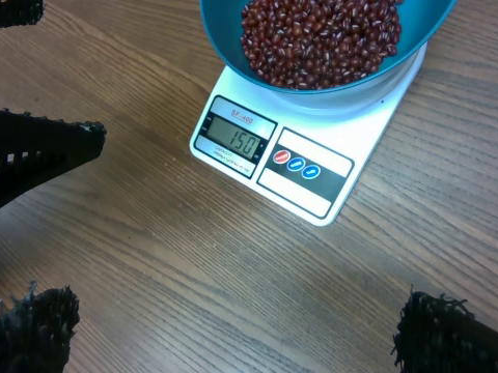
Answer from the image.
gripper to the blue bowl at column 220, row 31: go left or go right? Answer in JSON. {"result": "left"}
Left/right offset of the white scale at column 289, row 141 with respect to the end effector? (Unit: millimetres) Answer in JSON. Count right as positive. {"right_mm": 40}
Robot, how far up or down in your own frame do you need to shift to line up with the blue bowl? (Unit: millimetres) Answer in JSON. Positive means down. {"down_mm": -71}
